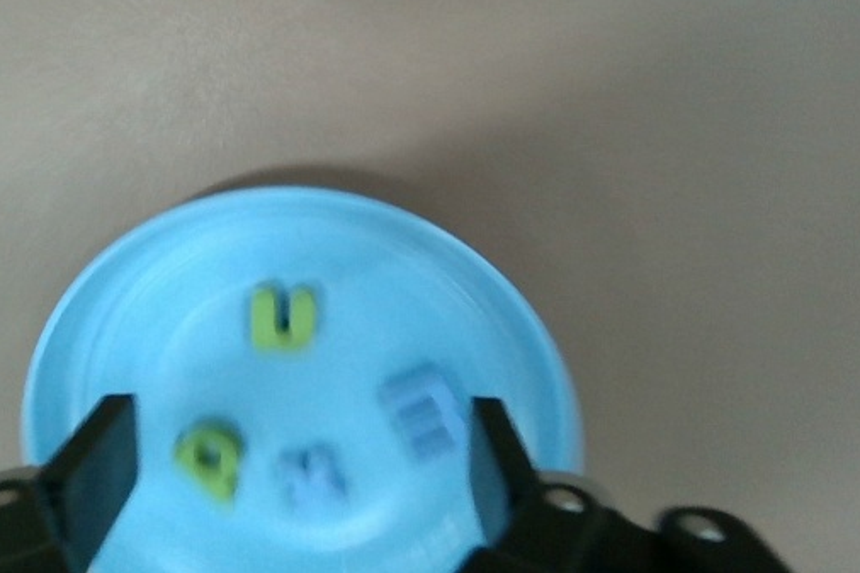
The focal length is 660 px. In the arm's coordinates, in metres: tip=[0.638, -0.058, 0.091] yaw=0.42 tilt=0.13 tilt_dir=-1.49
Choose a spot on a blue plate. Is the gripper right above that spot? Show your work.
Blue plate: pixel (424, 329)
Spot straight below the gripper: (325, 310)
Offset right in the image ≈ 0.037 m
Offset up in the image ≈ -0.006 m
Image right, in the arm's axes = (cos(yaw), sin(yaw)) = (cos(0.42), sin(0.42)) = (0.913, 0.408)
Image up, in the arm's axes = (-sin(yaw), cos(yaw)) = (-0.408, 0.913)
Move = offset right × image right + offset up × image up = 0.037 × (0.913, 0.408) + (-0.006) × (-0.408, 0.913) = (0.036, 0.010) m
Goal = tip + move = (0.638, -0.058) + (0.036, 0.010) = (0.674, -0.048) m
Distance to move = √(0.036² + 0.010²) = 0.037 m
Lined up (within 0.02 m)? 0.037 ≥ 0.02, so no
